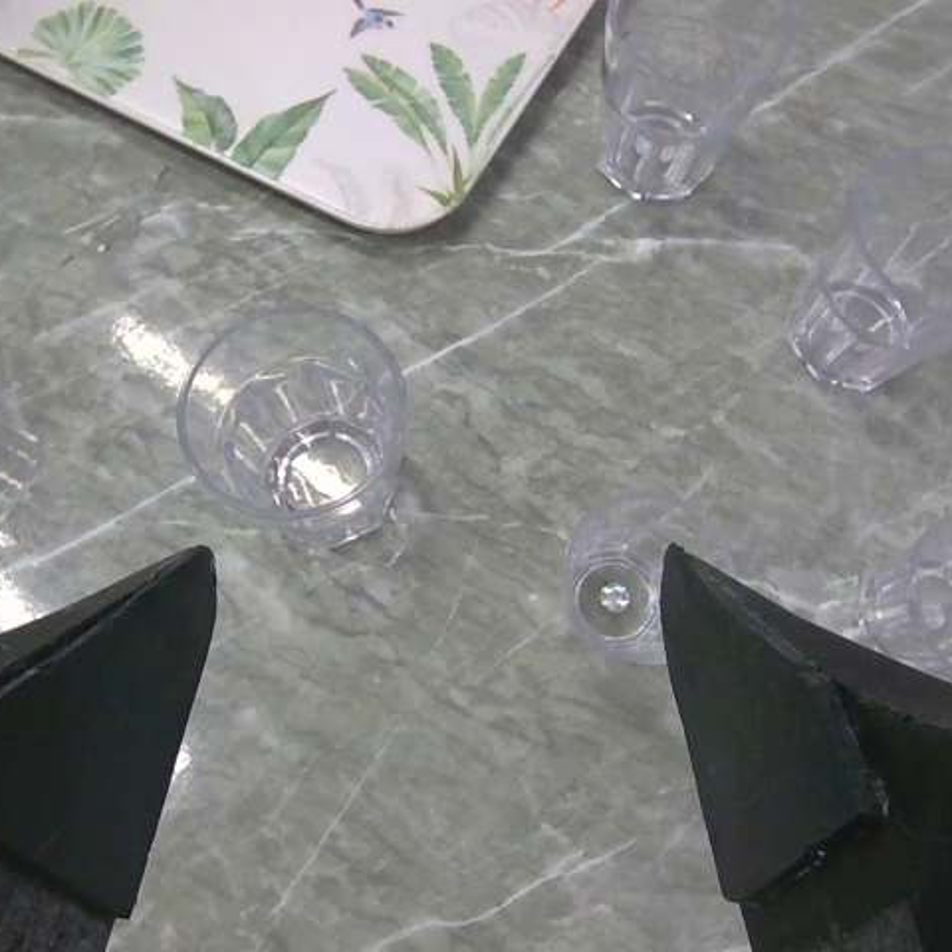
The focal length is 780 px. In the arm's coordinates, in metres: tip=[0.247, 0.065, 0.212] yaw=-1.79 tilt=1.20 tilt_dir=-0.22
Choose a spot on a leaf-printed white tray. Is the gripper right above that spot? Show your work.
Leaf-printed white tray: at (369, 108)
Where the gripper would land: (447, 663)
Offset right in the picture ≈ -0.045 m
Offset up in the picture ≈ 0.296 m
Picture right, in the arm's axes = (cos(yaw), sin(yaw)) = (cos(-1.79), sin(-1.79)) = (-0.217, -0.976)
Picture up, in the arm's axes = (-sin(yaw), cos(yaw)) = (0.976, -0.217)
Move = offset right × picture right + offset up × picture up = -0.045 × (-0.217, -0.976) + 0.296 × (0.976, -0.217) = (0.299, -0.020) m
Target = tip + move = (0.247, 0.065) + (0.299, -0.020) = (0.546, 0.045) m
Length of the move = √(0.299² + (-0.020)²) = 0.300 m
Lined up (within 0.02 m)? 0.300 ≥ 0.02, so no
